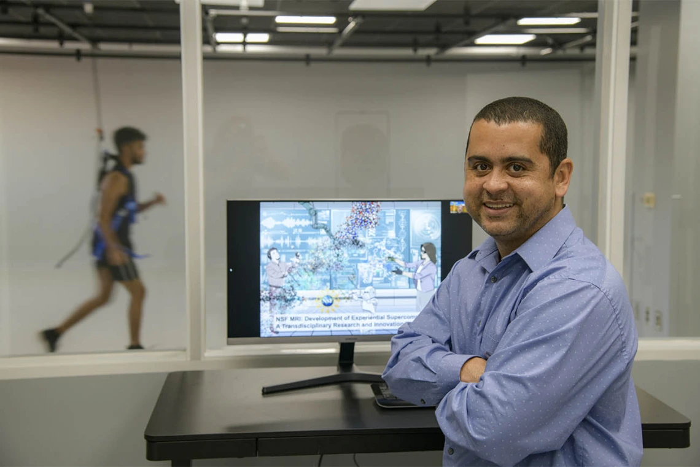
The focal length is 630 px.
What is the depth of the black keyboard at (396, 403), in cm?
194.3
